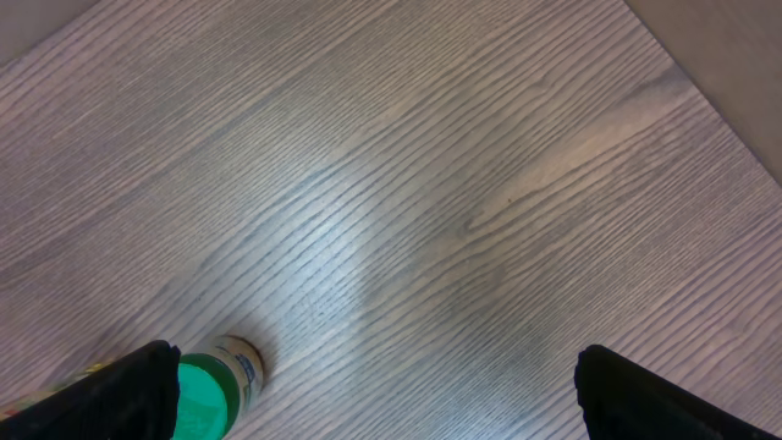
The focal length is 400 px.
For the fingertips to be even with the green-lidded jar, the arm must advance 0.133m.
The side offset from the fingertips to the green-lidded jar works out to 0.116m left.
